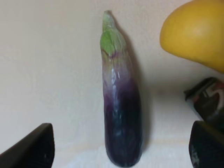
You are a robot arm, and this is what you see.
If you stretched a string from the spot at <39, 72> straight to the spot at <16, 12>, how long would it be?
The distance is about 55 millimetres.

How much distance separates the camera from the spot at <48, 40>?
Somewhere near 192 millimetres.

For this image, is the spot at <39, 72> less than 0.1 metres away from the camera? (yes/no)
no

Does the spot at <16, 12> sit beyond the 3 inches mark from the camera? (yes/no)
yes

